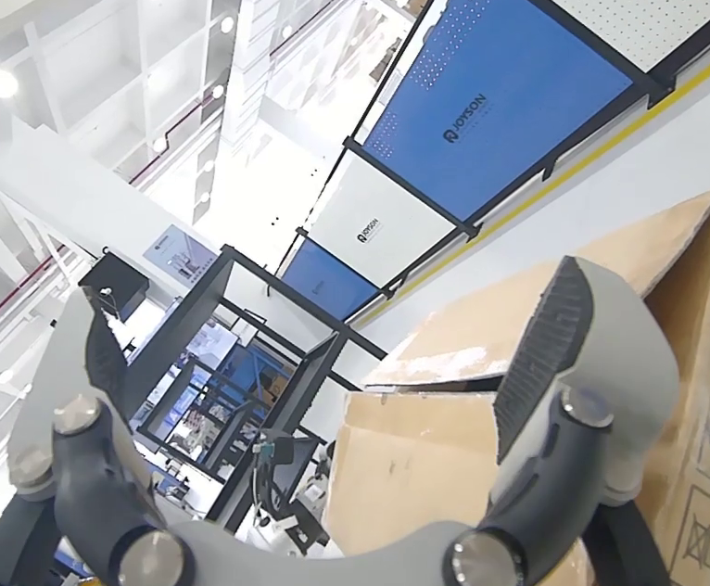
So how far away from us is point x=429, y=101 in this picture? I need it in m. Use a full sentence.
Seen from the camera, point x=429, y=101 lies at a depth of 2.59 m.
Let me check the distance from point x=69, y=210 to point x=706, y=107. I need it in m. Tell me briefly.
Point x=69, y=210 and point x=706, y=107 sit about 4.58 m from each other.
Tell me the distance between the camera and point x=508, y=13. I need it in m. Tell me briefly.
Looking through the camera, point x=508, y=13 is about 2.02 m away.
